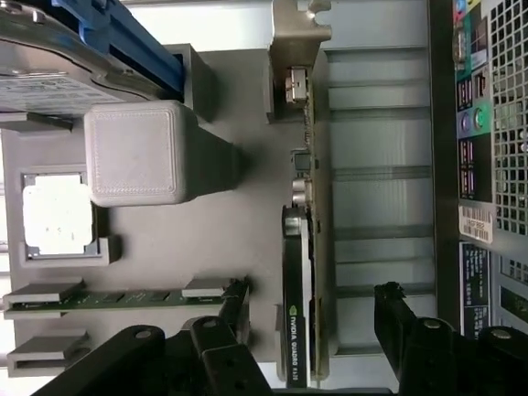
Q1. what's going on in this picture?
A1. a black gripper is over a grey board holding computer parts, with the ports and vented panel of a computer at the right edge.

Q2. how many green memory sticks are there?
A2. just one

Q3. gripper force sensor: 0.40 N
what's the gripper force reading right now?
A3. the gripper force sensor reads 0.40 N.

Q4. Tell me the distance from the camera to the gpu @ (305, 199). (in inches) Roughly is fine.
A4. Roughly 7 inches from the viewpoint.

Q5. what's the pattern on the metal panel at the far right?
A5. a mesh of small holes

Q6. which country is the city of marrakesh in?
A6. morocco

